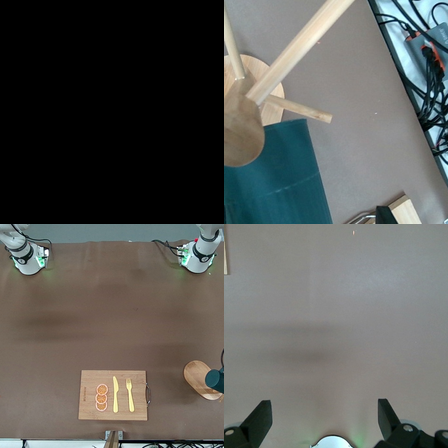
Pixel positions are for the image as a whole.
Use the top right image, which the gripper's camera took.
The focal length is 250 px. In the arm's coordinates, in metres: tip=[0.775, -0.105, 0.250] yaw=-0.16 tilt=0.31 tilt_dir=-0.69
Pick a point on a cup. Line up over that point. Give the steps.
Cup: pixel (276, 194)
Spot straight below the gripper: (300, 220)
Error right in the image ≈ -0.014 m
Error up in the image ≈ 0.026 m
Image right, in the arm's axes = (cos(yaw), sin(yaw)) = (cos(-0.16), sin(-0.16)) = (0.987, -0.159)
Image up, in the arm's axes = (-sin(yaw), cos(yaw)) = (0.159, 0.987)
Move = error right × image right + error up × image up = -0.014 × (0.987, -0.159) + 0.026 × (0.159, 0.987) = (-0.010, 0.028) m
Target = tip + move = (0.775, -0.105) + (-0.010, 0.028) = (0.765, -0.077) m
Distance to move = √((-0.010)² + 0.028²) = 0.030 m
Already lined up (within 0.02 m)? 0.030 ≥ 0.02, so no
